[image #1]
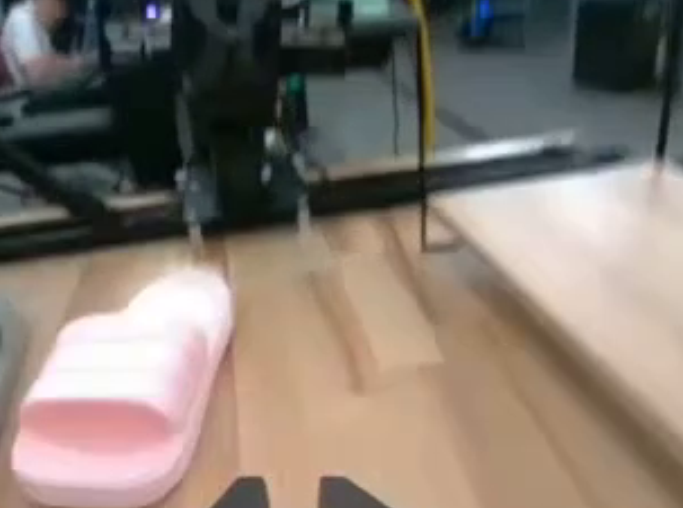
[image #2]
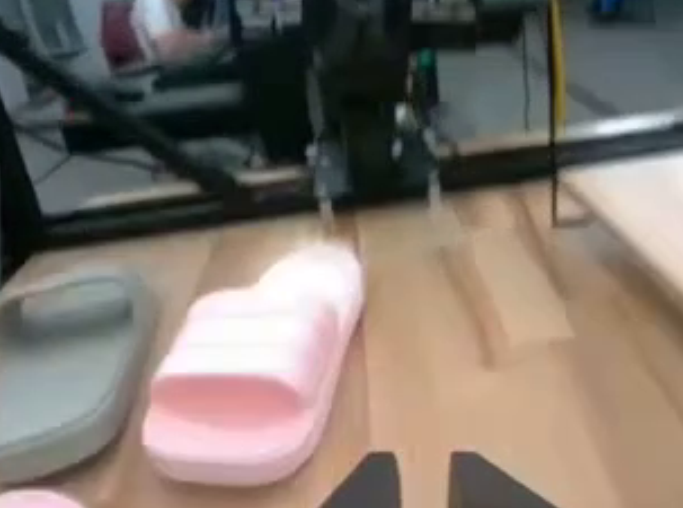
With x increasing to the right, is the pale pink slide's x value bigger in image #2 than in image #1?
yes
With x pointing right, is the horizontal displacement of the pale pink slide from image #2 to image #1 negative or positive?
negative
